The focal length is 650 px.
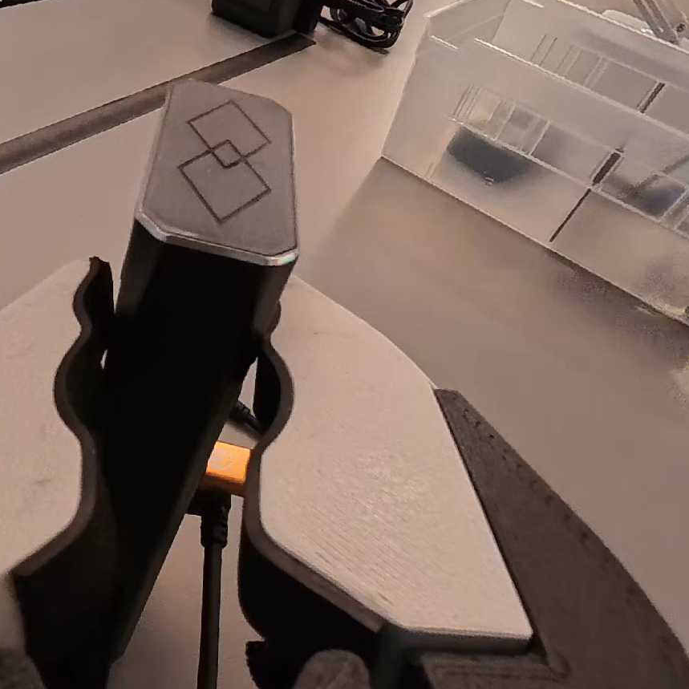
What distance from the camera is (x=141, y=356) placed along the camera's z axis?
10.3 cm

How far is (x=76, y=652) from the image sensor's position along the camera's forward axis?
7.23 inches

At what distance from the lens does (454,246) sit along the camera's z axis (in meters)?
0.450

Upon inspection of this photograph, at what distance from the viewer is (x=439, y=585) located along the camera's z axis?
0.239 feet

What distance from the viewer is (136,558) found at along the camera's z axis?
14.4 cm

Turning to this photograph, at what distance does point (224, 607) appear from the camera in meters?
0.221

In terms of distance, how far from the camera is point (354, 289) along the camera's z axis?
0.378 meters

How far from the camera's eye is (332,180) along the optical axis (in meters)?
0.455

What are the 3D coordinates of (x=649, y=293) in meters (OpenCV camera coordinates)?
(0.185, -0.035, 0.480)

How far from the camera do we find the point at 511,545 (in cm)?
7.9
